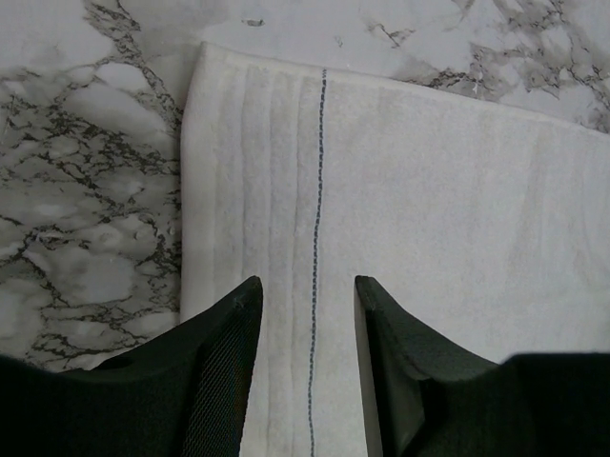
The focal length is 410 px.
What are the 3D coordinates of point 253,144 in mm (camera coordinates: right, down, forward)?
(-24, -40, 197)

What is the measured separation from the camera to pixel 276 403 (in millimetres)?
231

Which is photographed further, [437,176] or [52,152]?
[437,176]

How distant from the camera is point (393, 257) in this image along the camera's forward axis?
0.26 m

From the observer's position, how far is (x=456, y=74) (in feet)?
0.85

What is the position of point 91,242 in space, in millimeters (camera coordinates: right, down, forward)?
(-85, 6, 170)

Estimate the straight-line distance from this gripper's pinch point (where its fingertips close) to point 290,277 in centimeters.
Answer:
7.3

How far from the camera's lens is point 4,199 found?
0.503 feet

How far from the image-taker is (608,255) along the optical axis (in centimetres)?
42.3

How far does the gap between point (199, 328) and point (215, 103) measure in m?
0.12

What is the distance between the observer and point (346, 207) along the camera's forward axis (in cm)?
23.2

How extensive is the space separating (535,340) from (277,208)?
0.989 ft

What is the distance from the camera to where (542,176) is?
32.9 cm

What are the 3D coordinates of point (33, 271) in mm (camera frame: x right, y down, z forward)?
(-103, 17, 162)

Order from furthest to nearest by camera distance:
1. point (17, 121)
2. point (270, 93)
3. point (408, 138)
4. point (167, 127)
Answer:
point (408, 138)
point (270, 93)
point (167, 127)
point (17, 121)

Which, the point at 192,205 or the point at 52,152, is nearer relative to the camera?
the point at 52,152

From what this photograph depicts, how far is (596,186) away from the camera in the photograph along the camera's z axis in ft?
1.25

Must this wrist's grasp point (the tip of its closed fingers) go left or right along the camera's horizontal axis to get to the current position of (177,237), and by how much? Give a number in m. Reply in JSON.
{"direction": "left", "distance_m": 0.058}

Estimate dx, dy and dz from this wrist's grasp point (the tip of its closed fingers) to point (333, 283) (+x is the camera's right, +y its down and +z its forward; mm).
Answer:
(15, 11, 87)

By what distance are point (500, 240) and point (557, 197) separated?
3.25 inches

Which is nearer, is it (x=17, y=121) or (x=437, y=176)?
(x=17, y=121)

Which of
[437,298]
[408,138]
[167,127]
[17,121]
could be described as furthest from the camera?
[437,298]

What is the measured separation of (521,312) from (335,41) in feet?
0.92

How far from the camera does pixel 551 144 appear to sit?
327 millimetres

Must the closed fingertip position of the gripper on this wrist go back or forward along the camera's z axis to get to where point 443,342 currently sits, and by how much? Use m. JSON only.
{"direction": "back", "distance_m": 0.062}

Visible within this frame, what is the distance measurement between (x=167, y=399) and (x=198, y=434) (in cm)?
1.9

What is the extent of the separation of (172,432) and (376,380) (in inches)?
2.01
